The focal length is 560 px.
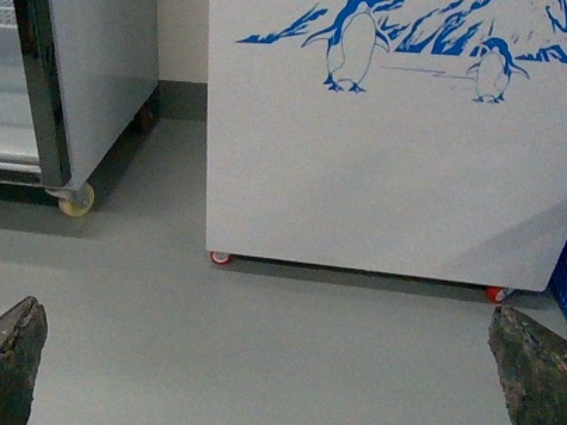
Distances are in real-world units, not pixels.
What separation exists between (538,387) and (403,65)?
2.124ft

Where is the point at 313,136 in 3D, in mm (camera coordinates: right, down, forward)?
(38, -101, 753)

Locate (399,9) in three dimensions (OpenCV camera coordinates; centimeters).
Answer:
(13.2, -23.5, 66.1)

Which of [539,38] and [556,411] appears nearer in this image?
[556,411]

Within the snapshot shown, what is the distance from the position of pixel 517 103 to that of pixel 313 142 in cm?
25.0

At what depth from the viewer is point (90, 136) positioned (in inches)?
36.44

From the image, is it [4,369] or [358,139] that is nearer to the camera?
[4,369]

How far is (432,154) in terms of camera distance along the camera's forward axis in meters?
0.756

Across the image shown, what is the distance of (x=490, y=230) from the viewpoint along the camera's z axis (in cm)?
81.4

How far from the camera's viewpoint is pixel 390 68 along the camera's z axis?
69.9cm

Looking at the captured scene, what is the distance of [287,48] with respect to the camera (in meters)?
0.696

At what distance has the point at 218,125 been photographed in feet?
2.482

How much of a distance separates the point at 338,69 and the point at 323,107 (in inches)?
2.07

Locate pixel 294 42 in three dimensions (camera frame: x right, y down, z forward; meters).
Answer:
(0.012, -0.209, 0.691)

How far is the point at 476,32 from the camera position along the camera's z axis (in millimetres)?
670

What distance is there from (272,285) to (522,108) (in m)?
0.427

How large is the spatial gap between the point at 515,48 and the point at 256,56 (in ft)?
0.994

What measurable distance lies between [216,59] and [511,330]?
65.8 centimetres

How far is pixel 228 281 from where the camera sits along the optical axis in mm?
886

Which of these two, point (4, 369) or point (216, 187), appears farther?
point (216, 187)

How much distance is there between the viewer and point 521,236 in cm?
81.7
